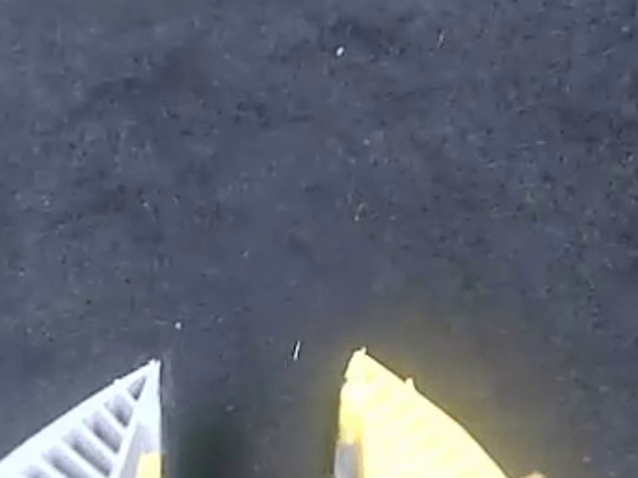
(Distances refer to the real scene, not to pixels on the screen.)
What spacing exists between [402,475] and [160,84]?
0.075 meters

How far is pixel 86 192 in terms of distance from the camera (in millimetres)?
136

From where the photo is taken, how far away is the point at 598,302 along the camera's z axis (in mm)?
166

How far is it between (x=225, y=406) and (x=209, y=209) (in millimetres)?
34

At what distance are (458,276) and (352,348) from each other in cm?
2.4

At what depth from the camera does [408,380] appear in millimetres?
155

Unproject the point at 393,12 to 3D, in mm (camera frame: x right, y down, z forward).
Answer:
(13, -40, 151)

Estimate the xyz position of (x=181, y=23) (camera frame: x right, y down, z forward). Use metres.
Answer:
(-0.023, -0.036, 0.140)

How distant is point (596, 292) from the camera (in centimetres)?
16.6

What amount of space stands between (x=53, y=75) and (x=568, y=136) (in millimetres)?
94

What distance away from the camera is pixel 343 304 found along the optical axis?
5.92 inches

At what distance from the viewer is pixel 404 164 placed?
0.501ft

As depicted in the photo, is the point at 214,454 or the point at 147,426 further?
the point at 214,454

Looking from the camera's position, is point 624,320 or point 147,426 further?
point 624,320

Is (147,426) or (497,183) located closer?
(147,426)

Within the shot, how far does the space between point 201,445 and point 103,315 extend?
28 mm

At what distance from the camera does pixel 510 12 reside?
15.9 cm

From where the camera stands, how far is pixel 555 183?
0.162m

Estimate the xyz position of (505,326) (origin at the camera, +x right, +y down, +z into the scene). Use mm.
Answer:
(35, 16, 160)

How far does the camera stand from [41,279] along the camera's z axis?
5.29 inches
